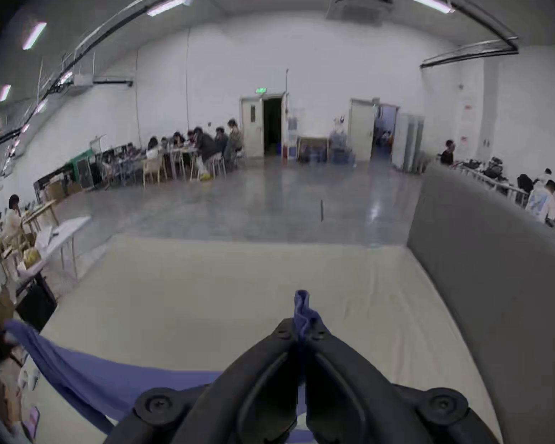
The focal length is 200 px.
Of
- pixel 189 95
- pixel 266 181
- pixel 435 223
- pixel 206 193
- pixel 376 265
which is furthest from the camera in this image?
pixel 189 95

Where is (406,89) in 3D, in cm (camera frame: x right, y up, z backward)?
(418.4, 468.1, -501.9)

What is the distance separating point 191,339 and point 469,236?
1.068 meters

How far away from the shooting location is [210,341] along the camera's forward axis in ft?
1.952

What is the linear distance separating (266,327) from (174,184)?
184.98 inches

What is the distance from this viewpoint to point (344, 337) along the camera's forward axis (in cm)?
57.9

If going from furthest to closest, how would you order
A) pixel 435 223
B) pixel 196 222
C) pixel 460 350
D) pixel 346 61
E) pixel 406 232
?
pixel 346 61 → pixel 196 222 → pixel 406 232 → pixel 435 223 → pixel 460 350

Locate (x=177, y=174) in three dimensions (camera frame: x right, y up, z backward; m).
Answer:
(-2.827, 1.354, -5.258)

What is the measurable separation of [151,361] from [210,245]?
726 millimetres

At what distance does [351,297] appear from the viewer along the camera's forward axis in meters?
0.741

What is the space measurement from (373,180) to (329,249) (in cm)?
414.2

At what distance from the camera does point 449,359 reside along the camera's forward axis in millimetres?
401

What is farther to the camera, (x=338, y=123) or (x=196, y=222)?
(x=338, y=123)

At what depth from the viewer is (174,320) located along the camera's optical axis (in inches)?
26.22

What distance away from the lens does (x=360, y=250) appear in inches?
40.07

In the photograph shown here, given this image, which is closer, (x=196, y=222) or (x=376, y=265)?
(x=376, y=265)

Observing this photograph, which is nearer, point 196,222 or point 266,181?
point 196,222

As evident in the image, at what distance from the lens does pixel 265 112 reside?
6.341m

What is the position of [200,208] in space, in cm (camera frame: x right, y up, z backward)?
(-120.5, 22.4, -303.3)

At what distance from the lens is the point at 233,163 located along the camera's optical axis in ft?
17.290

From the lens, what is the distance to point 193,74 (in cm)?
558.0

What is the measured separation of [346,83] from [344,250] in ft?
21.636

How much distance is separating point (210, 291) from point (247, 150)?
6.651m
